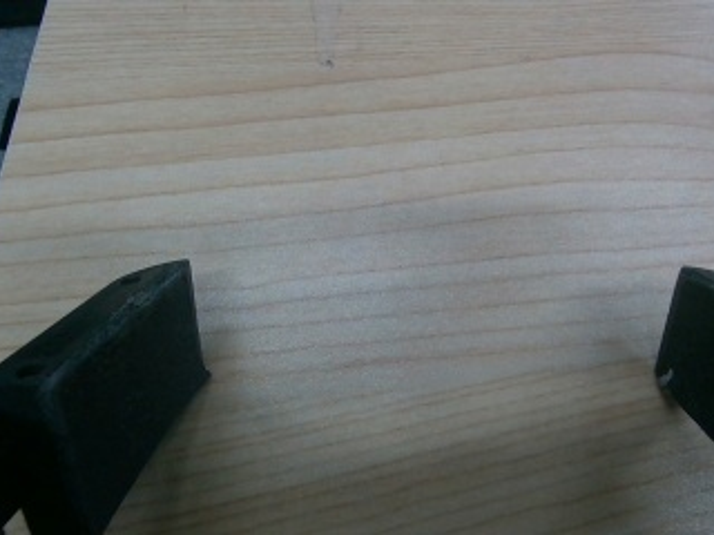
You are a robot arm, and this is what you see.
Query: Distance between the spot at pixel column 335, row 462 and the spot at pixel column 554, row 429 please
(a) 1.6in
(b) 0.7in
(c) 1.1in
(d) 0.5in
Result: (a) 1.6in
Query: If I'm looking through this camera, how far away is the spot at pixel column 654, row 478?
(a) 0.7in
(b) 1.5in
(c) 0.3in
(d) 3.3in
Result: (d) 3.3in
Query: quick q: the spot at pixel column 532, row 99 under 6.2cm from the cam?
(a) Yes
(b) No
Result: (b) No
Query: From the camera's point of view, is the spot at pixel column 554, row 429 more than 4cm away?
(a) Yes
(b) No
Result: (a) Yes
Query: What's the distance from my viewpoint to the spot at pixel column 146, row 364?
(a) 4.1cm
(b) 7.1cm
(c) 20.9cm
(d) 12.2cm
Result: (b) 7.1cm
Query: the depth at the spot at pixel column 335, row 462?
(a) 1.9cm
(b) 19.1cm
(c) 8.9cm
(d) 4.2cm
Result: (c) 8.9cm
